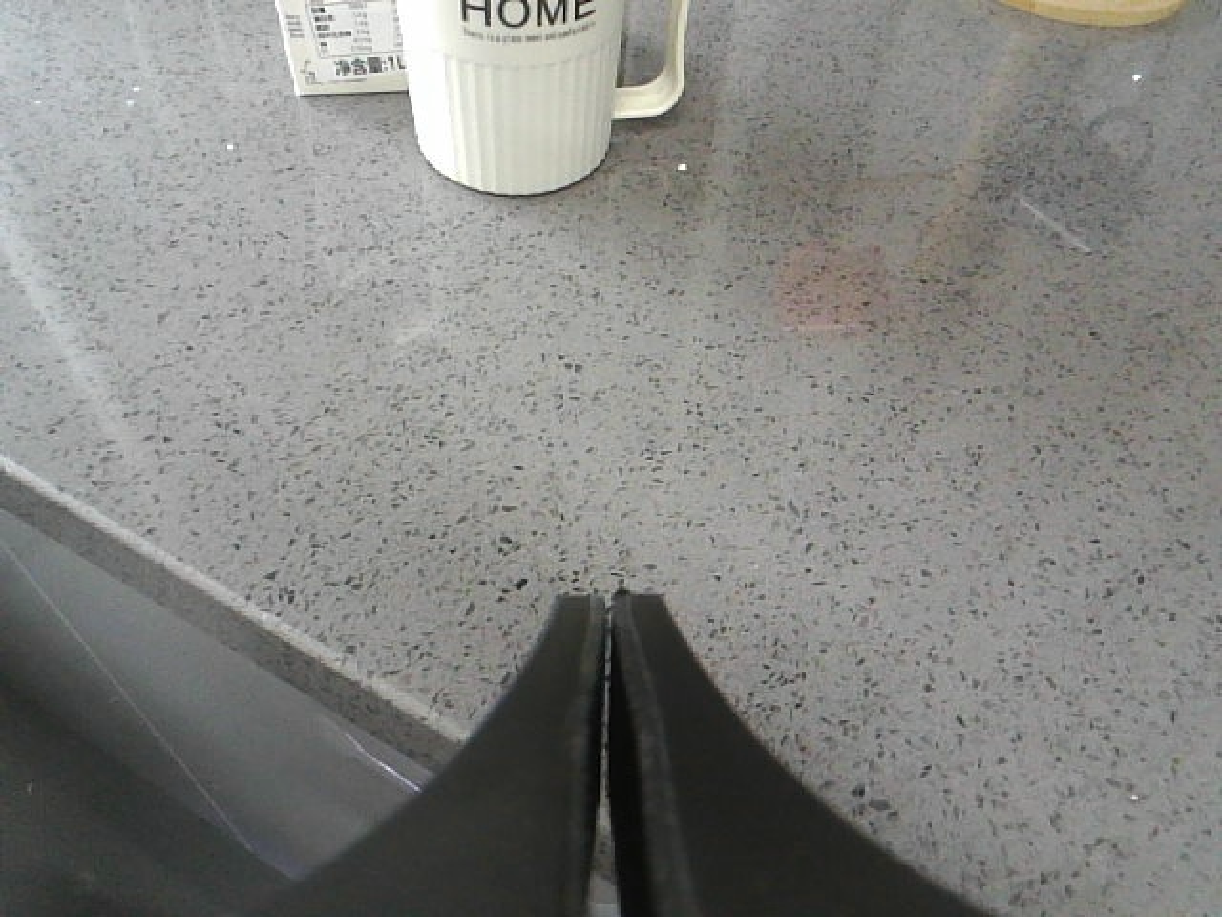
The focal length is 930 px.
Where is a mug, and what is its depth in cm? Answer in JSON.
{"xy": [520, 86], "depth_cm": 29.5}
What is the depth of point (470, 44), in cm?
28.3
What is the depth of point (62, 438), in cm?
25.9
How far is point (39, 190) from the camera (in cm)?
31.6
